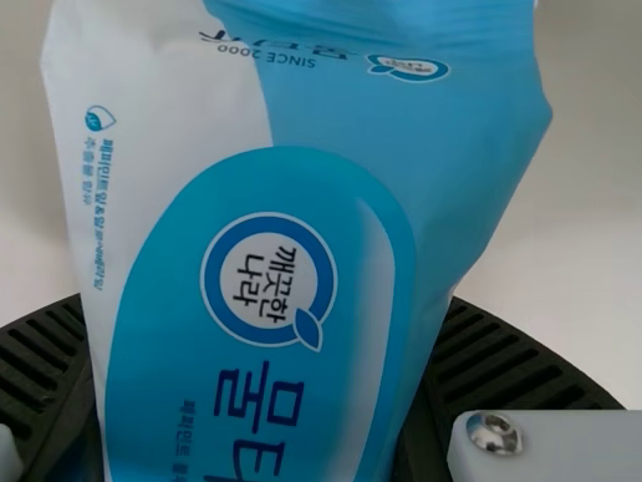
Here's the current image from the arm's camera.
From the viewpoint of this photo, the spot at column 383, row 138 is seventy-three millimetres away.
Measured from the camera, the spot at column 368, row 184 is seventy-three millimetres away.
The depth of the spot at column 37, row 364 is eighty-two millimetres.
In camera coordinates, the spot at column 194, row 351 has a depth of seventy-five millimetres.
